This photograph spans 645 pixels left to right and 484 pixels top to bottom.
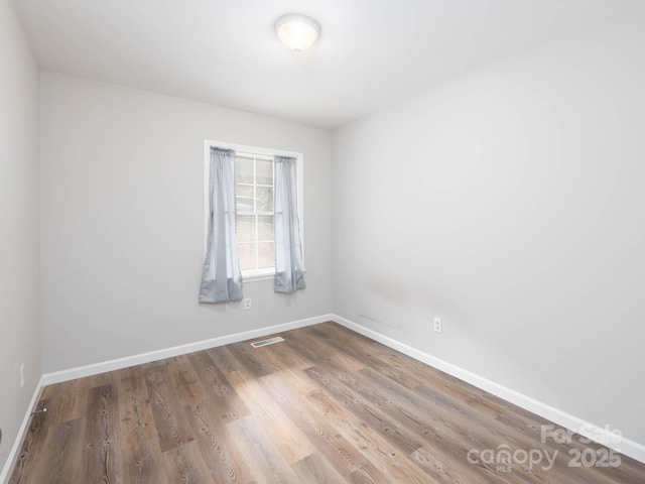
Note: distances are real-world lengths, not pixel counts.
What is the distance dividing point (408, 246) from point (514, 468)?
1.86 m

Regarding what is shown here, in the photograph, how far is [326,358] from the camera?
307 cm

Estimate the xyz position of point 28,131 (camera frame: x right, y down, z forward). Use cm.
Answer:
(-202, -76, 213)

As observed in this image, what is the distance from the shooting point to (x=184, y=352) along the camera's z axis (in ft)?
10.3

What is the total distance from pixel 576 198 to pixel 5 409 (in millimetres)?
3474

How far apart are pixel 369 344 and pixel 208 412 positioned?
1.82m

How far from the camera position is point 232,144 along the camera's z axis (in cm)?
335

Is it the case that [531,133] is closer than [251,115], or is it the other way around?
[531,133]

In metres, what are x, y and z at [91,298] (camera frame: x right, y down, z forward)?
(-2.01, 0.50, 2.69)

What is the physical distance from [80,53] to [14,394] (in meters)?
2.31

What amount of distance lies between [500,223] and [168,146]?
3019 mm

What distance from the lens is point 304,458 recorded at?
1765 millimetres

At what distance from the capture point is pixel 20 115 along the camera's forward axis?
1926 mm

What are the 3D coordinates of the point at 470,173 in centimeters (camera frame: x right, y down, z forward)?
(121, -56, 254)

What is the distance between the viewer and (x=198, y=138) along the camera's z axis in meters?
3.15

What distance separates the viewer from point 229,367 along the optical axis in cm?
287

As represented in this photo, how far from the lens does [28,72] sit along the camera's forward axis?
2127 millimetres

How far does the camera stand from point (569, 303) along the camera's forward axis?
2021mm

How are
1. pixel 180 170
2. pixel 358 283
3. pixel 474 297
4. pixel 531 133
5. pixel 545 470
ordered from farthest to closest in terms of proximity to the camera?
1. pixel 358 283
2. pixel 180 170
3. pixel 474 297
4. pixel 531 133
5. pixel 545 470

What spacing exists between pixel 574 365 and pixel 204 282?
313 cm

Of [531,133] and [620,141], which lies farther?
[531,133]

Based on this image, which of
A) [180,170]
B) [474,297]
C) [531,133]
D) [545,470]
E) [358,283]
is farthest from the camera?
[358,283]

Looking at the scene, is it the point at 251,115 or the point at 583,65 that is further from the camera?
the point at 251,115
